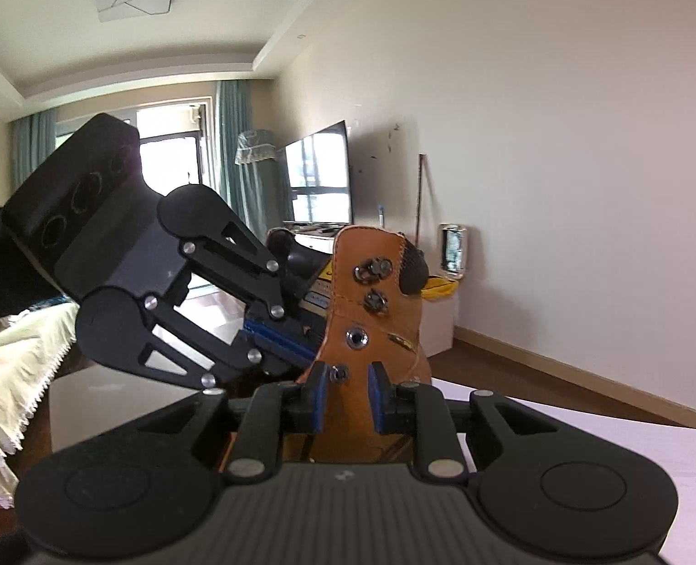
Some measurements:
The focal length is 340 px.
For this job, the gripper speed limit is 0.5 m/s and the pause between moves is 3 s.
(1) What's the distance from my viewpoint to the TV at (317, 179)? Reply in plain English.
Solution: The range from the camera to the TV at (317, 179) is 2.72 metres.
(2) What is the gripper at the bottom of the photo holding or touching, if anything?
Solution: It has a brown leather item with metal fittings between its fingers.
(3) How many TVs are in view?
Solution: One TV
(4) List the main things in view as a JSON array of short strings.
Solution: ["brown leather item", "black grippers", "TV", "curtains", "window", "white fringed cloth", "wall"]
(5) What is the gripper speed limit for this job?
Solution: The gripper speed limit is 0.5 m/s.
